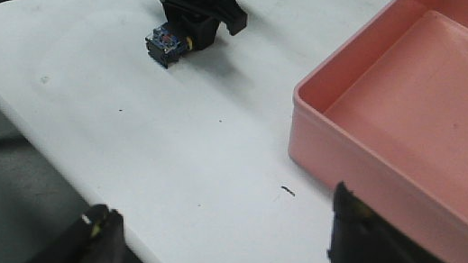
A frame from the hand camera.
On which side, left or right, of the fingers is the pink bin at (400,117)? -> Right, as far as I can tell.
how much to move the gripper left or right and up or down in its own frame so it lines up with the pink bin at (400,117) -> Shift 19.0 centimetres to the right and 10.1 centimetres down.
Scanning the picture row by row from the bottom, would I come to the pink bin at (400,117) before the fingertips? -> No.
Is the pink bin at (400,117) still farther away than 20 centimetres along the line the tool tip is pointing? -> yes
